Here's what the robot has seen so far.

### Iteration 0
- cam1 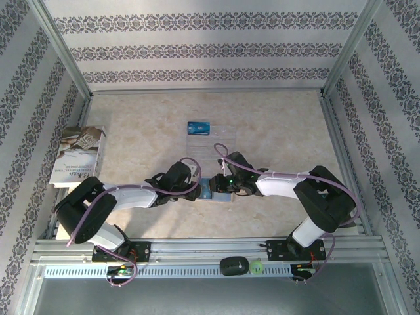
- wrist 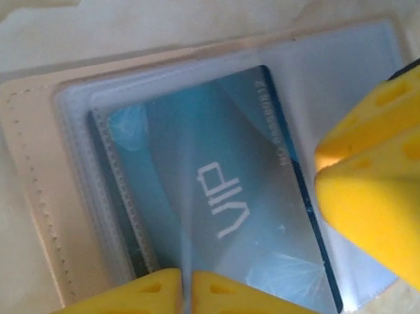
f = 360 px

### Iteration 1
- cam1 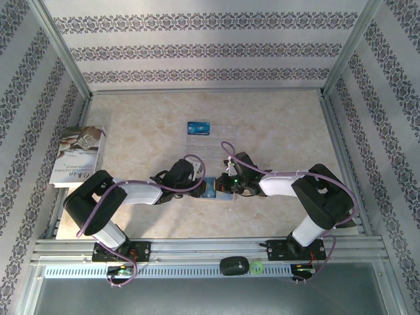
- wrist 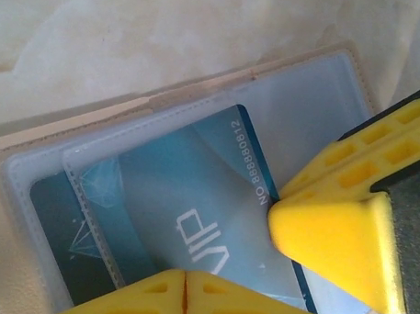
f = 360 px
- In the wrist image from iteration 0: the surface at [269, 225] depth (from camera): 11.8 cm
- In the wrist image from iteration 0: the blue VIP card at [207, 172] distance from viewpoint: 10.9 cm
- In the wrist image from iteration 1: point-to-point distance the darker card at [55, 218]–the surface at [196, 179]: 3.9 cm
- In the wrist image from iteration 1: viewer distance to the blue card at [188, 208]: 10.1 cm
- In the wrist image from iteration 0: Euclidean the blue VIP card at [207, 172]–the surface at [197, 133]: 1.2 cm
